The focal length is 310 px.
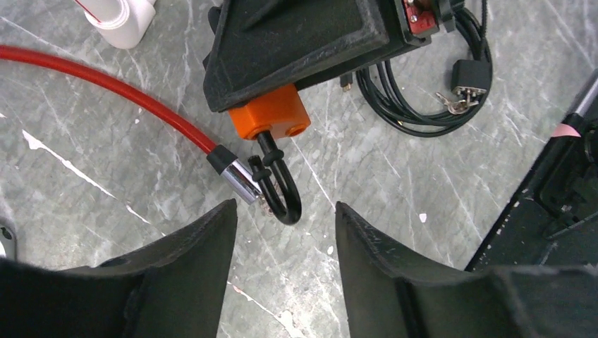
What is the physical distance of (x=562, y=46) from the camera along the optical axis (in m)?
0.362

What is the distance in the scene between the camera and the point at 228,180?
282 millimetres

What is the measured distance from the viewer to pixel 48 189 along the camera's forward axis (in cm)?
27.6

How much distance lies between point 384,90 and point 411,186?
105mm

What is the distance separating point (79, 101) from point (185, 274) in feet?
0.931

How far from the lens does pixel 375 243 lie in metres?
0.091

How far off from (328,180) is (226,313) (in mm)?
164

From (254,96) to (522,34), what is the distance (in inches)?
15.36

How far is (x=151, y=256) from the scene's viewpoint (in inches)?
3.16

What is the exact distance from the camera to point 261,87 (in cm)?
11.4

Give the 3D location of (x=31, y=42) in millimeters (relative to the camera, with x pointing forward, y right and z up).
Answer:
(280, -248, 119)

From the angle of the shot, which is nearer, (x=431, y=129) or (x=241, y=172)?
(x=241, y=172)

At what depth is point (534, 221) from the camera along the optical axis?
343 millimetres

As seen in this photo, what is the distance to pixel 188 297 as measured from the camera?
84mm

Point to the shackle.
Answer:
(283, 193)

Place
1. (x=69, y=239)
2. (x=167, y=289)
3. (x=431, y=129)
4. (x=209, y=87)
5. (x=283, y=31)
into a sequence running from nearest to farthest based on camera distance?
1. (x=167, y=289)
2. (x=283, y=31)
3. (x=209, y=87)
4. (x=69, y=239)
5. (x=431, y=129)

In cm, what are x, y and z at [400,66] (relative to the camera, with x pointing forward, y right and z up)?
(33.1, 11.2, 11.4)

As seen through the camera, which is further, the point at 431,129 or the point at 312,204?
the point at 431,129
